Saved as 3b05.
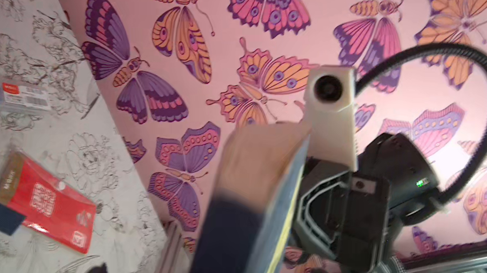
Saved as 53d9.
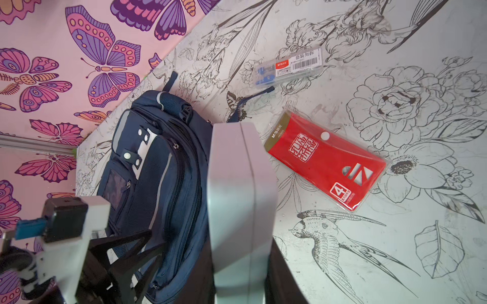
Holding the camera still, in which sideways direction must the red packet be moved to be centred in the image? Left.
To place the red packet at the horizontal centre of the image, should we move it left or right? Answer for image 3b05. Right.
